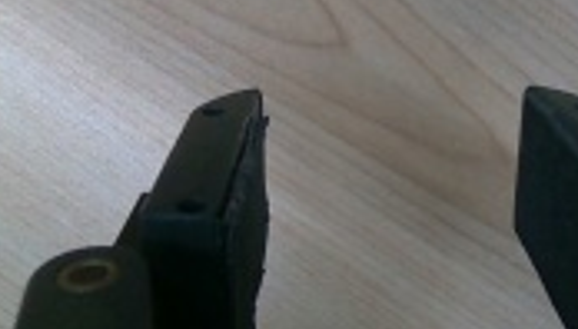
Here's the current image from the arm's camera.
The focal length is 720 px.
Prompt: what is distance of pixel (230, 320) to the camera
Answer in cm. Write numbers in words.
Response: Eight centimetres

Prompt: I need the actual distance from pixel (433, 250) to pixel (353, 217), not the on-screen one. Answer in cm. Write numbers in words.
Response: Two centimetres

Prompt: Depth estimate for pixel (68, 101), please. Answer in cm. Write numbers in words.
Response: Fifteen centimetres

